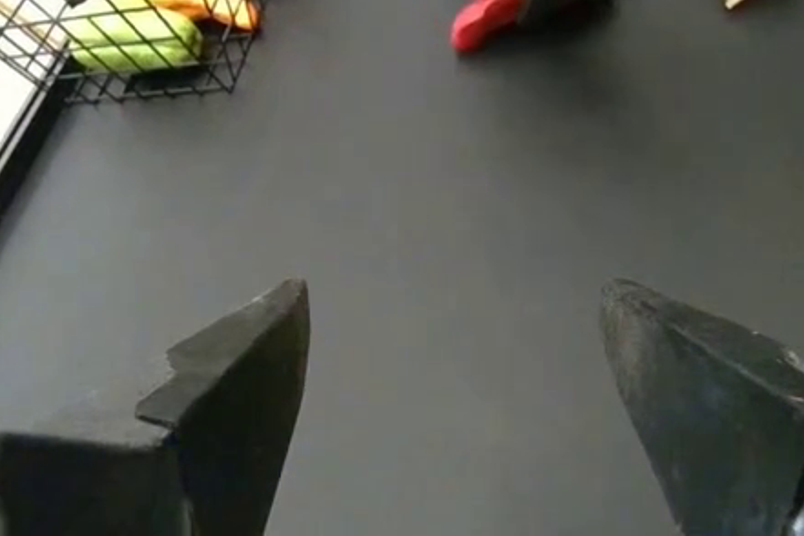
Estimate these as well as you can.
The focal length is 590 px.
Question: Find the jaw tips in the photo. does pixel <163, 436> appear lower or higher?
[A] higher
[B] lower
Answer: [B] lower

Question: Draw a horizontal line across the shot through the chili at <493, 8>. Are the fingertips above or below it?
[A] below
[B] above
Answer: [A] below

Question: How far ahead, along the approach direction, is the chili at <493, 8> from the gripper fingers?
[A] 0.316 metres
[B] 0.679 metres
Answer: [A] 0.316 metres

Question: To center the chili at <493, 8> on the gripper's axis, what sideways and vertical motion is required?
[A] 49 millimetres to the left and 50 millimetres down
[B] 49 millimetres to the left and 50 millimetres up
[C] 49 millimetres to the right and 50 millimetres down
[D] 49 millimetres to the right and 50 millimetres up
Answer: [D] 49 millimetres to the right and 50 millimetres up

